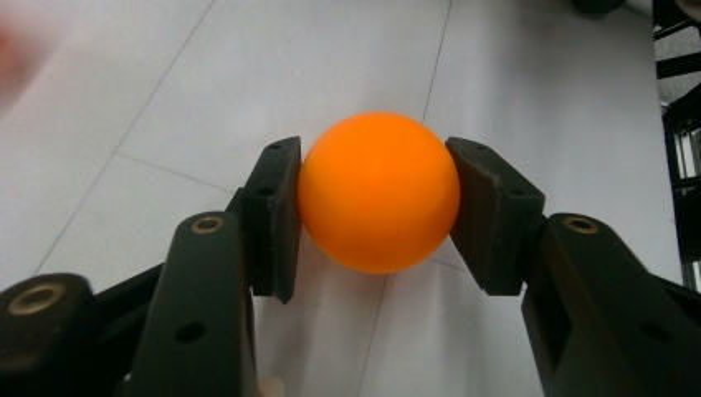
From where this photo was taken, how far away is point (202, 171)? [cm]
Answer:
11 centimeters.
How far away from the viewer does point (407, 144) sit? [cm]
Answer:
8 centimeters.
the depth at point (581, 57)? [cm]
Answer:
17 centimeters.
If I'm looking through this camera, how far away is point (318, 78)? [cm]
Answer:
14 centimeters.
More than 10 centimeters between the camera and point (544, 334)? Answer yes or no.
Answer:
No.
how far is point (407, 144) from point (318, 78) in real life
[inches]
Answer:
3 inches.
